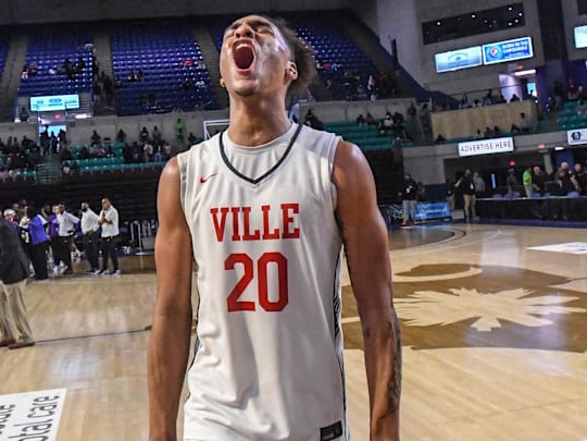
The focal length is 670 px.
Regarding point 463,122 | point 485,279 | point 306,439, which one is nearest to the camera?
point 306,439

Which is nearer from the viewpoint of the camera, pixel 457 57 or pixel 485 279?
pixel 485 279

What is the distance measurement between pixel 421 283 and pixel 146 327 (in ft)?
12.7

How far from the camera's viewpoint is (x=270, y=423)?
153 cm

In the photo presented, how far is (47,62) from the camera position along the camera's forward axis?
3151 centimetres

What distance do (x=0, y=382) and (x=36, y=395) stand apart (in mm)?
727

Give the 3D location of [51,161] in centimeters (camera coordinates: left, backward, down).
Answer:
(845, -2321, -205)

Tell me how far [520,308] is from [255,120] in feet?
19.9

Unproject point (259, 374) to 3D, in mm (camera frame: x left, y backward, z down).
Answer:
(81, -1571, 360)

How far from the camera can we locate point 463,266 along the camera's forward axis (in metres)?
10.8

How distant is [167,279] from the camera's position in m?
1.68

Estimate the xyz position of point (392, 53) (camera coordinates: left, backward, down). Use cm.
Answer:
(-495, -3345, -829)

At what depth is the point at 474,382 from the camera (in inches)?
185

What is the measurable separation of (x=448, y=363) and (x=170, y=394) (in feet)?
13.0

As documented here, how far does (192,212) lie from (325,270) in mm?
357

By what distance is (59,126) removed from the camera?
27270 millimetres

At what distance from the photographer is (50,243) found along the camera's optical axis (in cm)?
1576

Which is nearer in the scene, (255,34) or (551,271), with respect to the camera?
(255,34)

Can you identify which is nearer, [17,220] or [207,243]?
[207,243]

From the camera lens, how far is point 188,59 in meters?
32.3

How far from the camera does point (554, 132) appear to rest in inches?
960

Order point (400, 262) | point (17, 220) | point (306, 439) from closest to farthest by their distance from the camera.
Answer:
1. point (306, 439)
2. point (400, 262)
3. point (17, 220)

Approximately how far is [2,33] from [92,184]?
16892 mm
